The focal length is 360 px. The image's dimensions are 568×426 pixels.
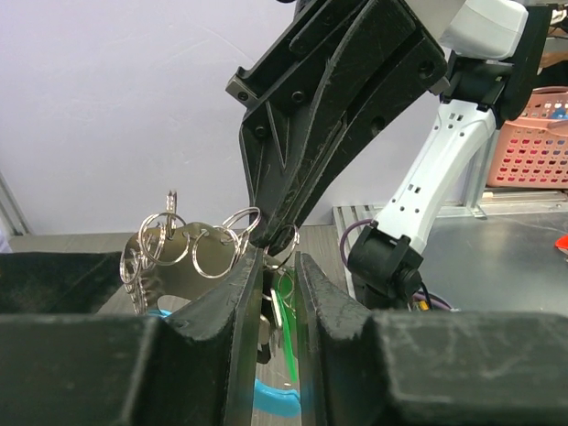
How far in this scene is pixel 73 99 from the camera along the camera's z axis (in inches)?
26.78

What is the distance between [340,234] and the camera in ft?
2.356

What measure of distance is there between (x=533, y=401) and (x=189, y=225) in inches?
5.72

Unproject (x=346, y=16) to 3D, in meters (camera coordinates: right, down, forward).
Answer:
(0.028, -0.089, 0.162)

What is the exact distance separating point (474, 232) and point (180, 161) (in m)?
0.604

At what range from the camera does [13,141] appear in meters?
0.723

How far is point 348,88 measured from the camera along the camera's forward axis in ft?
0.533

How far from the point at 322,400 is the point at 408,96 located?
148mm

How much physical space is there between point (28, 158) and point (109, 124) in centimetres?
20.2

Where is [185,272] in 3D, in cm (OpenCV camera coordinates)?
(-4.4, 2.6, 15.9)

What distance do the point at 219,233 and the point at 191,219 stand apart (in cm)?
68.3

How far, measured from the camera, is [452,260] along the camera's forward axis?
24.94 inches

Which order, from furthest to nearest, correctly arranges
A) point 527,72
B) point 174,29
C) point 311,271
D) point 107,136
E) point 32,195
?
point 32,195
point 107,136
point 174,29
point 527,72
point 311,271

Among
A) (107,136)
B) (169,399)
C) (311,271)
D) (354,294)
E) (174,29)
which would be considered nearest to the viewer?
(169,399)

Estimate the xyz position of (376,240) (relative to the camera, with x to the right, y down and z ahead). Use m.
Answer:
(0.117, 0.035, 0.458)

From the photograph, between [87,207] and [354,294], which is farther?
[87,207]

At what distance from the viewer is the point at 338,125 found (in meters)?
0.167

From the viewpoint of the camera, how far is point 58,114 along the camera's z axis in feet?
2.279

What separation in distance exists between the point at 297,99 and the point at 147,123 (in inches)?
23.55

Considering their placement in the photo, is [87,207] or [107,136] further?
[87,207]

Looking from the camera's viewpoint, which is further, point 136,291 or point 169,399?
point 136,291

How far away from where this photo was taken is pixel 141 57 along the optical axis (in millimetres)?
642

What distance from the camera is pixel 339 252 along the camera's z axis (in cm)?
67.3
